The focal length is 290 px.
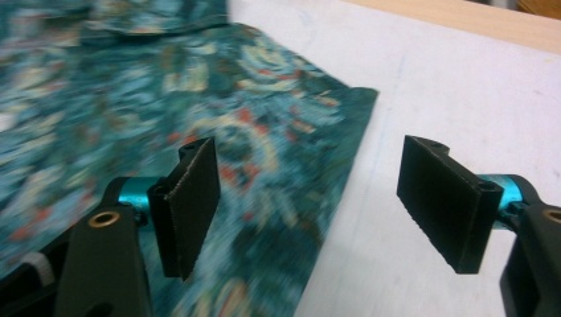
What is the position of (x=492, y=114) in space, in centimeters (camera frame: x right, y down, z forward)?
(14.0, -2.9, 18.8)

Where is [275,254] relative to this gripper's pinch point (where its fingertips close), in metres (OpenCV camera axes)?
(-0.011, 0.038, 0.019)

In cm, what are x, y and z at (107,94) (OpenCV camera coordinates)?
(-11.5, -4.3, 19.1)

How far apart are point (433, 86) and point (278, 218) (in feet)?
0.483

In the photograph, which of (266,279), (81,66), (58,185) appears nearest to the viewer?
(266,279)

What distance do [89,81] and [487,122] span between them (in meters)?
0.268

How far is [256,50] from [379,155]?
112mm

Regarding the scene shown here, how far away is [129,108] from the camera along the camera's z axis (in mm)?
186

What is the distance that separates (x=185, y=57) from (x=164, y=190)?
0.159 metres

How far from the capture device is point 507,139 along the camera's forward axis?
178 mm

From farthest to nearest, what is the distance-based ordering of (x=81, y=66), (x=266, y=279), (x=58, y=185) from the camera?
(x=81, y=66) → (x=58, y=185) → (x=266, y=279)

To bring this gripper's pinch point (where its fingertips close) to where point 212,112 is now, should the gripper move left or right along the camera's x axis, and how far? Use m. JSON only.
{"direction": "left", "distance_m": 0.052}

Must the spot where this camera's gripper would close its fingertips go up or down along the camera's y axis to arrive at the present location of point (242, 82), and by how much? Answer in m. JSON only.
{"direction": "up", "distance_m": 0.057}

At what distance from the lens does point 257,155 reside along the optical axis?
16.7 cm

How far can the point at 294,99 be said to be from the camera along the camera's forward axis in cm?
18.3

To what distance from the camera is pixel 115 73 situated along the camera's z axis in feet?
0.653

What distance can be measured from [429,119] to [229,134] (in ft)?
0.421

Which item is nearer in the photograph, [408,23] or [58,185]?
[58,185]

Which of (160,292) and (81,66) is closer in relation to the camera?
(160,292)

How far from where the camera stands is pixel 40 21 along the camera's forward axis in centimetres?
22.3

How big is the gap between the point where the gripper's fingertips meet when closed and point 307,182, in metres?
0.038

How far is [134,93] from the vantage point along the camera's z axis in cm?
19.2

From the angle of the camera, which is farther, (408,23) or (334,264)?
(408,23)

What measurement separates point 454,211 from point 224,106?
14.3 cm

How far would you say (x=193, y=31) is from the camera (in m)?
0.215

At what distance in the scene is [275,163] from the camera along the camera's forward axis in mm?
162

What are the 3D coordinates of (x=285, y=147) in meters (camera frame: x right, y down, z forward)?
(0.003, -0.006, 0.167)
